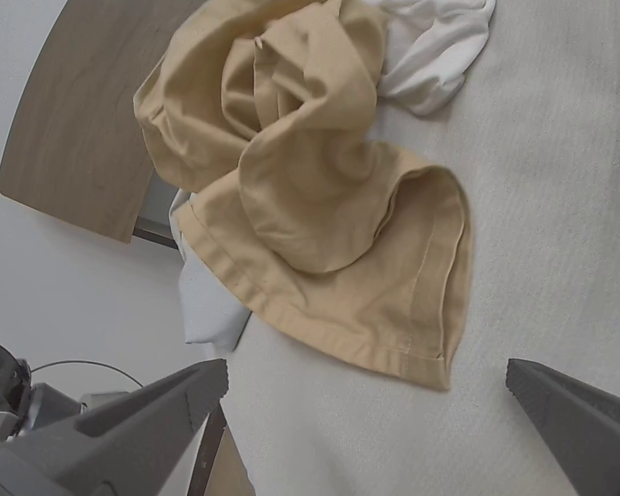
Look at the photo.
Input: How far off is the spot at pixel <127, 133> from the spot at pixel <485, 467>? Use centimetres. Format: JSON
Output: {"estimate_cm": 84.2}
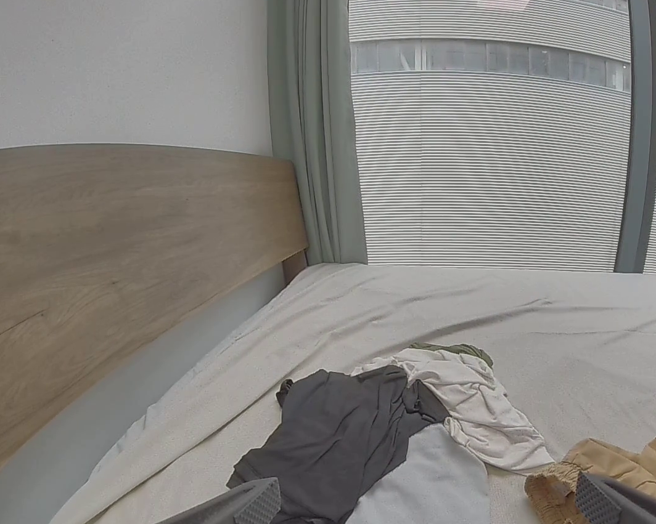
Input: How far off is the spot at pixel <225, 453> from the spot at pixel <441, 449>? Use centimetres. Format: JSON
Output: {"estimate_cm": 31.8}
